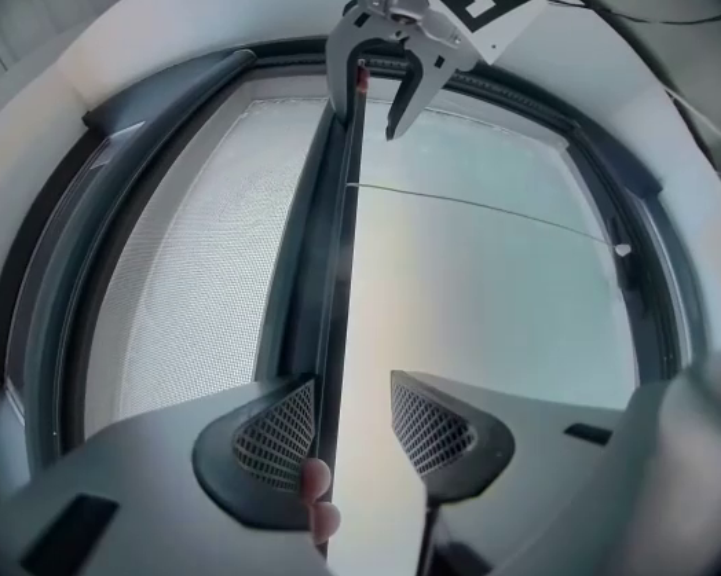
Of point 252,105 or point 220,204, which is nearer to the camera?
point 220,204

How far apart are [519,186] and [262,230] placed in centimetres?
39.7

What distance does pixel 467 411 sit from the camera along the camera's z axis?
66 mm

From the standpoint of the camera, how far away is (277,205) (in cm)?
23.4

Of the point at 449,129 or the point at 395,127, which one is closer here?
the point at 395,127

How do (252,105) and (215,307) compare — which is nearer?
(215,307)

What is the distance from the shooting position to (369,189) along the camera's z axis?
0.250 meters

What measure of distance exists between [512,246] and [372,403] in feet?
0.819

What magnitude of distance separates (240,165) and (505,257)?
38.8 cm

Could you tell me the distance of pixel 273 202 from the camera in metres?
0.235

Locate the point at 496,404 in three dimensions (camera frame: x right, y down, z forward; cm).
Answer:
(5.2, 4.5, 6.7)

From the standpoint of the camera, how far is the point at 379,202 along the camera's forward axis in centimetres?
24.3

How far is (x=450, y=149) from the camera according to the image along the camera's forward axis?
0.292 metres

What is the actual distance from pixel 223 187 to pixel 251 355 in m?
0.230

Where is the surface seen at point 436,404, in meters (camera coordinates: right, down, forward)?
(0.032, 0.048, 0.078)

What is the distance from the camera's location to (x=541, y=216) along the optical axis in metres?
0.258

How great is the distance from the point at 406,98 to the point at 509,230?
0.686 ft

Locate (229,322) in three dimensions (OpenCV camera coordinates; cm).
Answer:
(-12.9, 3.5, 18.3)

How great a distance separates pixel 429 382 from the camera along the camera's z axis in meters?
0.094

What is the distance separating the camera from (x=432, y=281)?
0.212m

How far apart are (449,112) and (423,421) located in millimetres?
525
